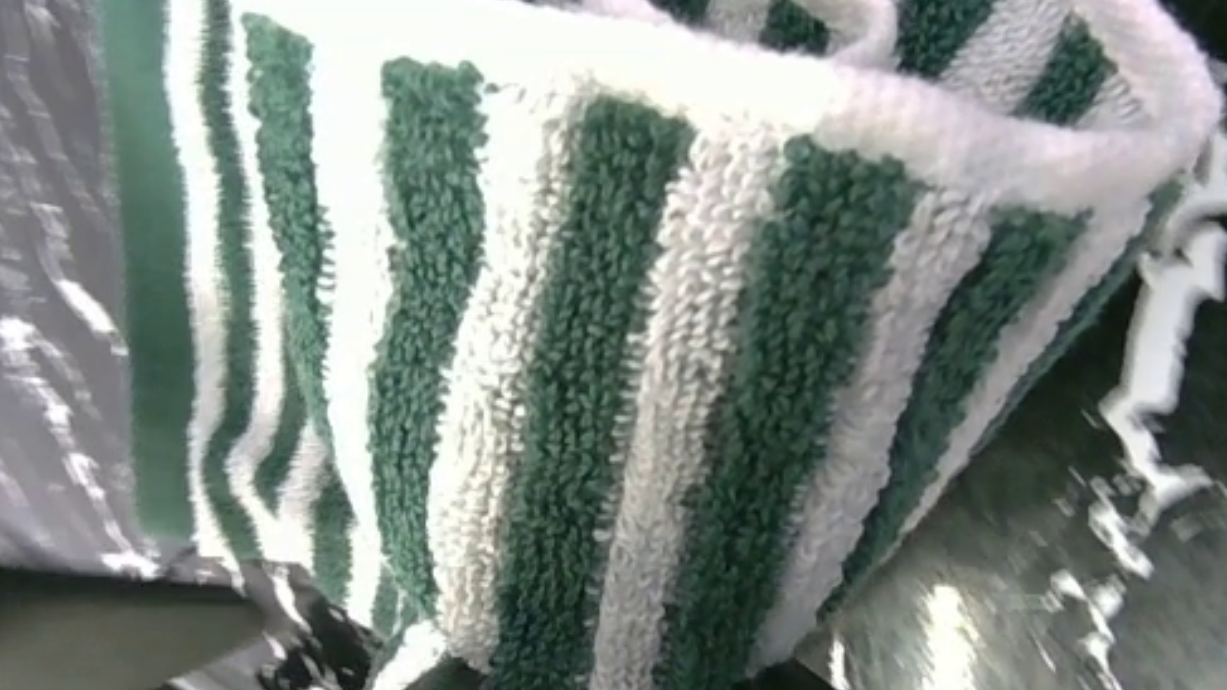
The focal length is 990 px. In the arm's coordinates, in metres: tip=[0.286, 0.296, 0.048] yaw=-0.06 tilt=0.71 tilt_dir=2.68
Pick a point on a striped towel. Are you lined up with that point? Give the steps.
Striped towel: at (610, 227)
Spot straight below the gripper: (761, 486)
Offset right in the picture ≈ 0.023 m (measured in the arm's xy plane; from this camera angle, the point appears left of the landing spot)
Offset up in the picture ≈ 0.072 m
Picture right, in the arm's axes = (cos(yaw), sin(yaw)) = (cos(-0.06), sin(-0.06)) = (0.998, -0.060)
Picture up, in the arm's axes = (-sin(yaw), cos(yaw)) = (0.060, 0.998)
Move = offset right * picture right + offset up * picture up = 0.023 * (0.998, -0.060) + 0.072 * (0.060, 0.998) = (0.027, 0.070) m
Goal = tip + move = (0.286, 0.296) + (0.027, 0.070) = (0.313, 0.366) m
Distance to move = sqrt(0.027^2 + 0.070^2) = 0.075 m
Lined up (within 0.02 m)? 0.075 >= 0.02, so no
